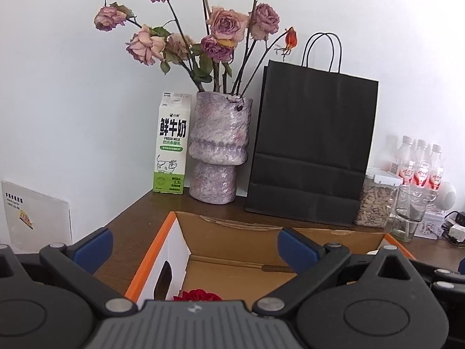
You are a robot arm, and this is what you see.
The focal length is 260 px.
(1) Within the frame, could more equal-width items be lined up side by side to the left of the black paper bag at (313,145) than to its right?
Solution: yes
(2) Turning the camera which way, left or right, would succeed in moving the black paper bag at (313,145) toward the centre of the frame?
Solution: right
